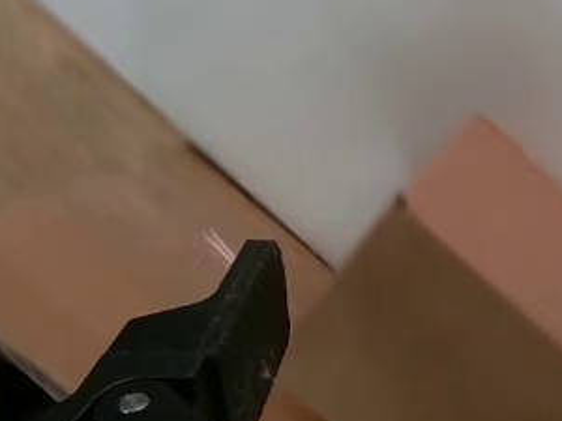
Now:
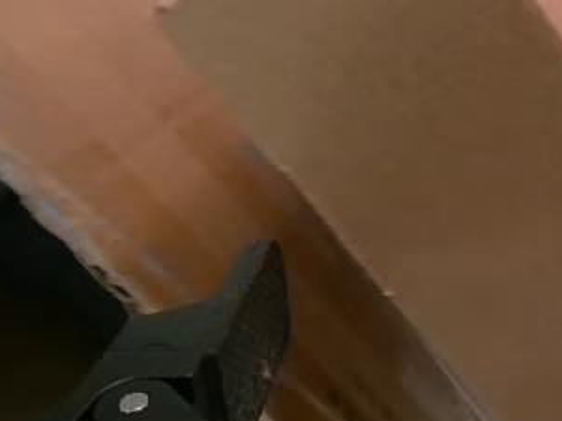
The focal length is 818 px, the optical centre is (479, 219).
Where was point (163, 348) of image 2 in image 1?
on the gripper
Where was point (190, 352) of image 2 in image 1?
on the gripper
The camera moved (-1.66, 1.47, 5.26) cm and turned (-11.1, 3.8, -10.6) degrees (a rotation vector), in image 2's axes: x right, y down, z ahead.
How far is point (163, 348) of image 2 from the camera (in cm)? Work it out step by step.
Match in image 1: it moves with the camera, so can't triangulate
Depth ≈ 12.0 cm
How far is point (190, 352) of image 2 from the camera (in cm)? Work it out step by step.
Match in image 1: it moves with the camera, so can't triangulate
Depth ≈ 11.9 cm
